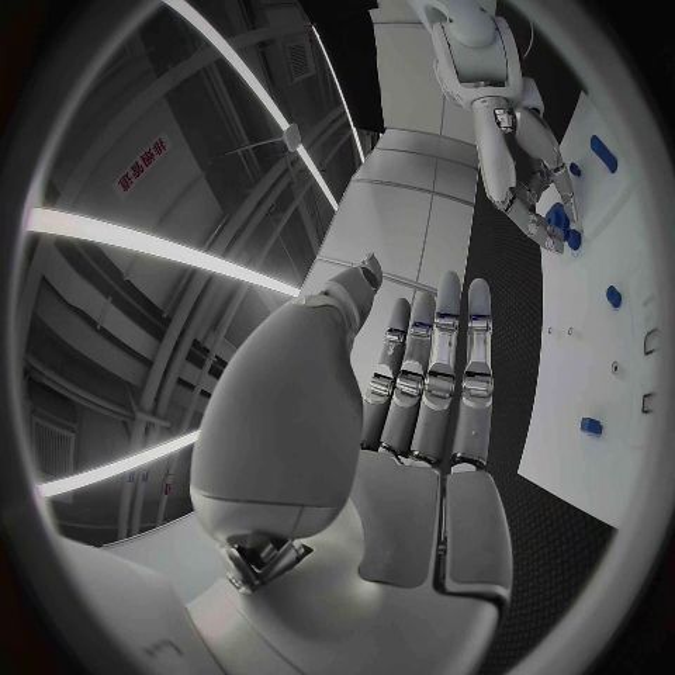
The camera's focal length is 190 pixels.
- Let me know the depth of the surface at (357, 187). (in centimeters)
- approximately 165.4 cm
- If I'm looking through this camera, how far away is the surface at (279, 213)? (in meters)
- approximately 2.106 m
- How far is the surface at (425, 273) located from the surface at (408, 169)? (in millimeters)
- approximately 1135 mm
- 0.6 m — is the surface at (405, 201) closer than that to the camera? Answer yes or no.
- no
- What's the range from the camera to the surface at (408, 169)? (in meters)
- approximately 1.602 m
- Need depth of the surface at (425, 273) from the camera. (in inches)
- approximately 46.1 in
